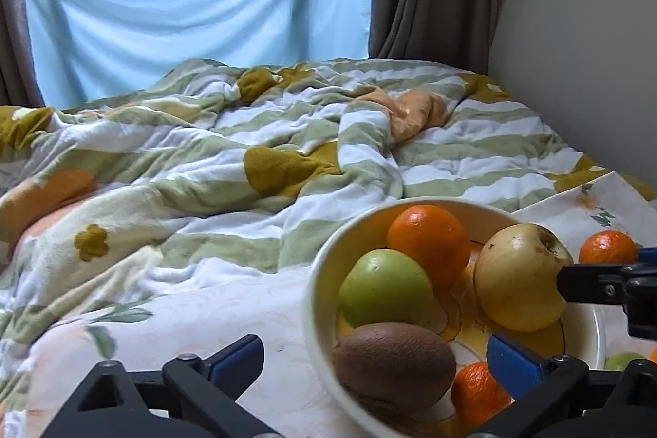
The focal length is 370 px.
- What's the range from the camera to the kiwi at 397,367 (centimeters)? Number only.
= 16.7
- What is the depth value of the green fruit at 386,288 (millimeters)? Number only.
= 199
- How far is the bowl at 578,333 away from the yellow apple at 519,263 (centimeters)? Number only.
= 7.4
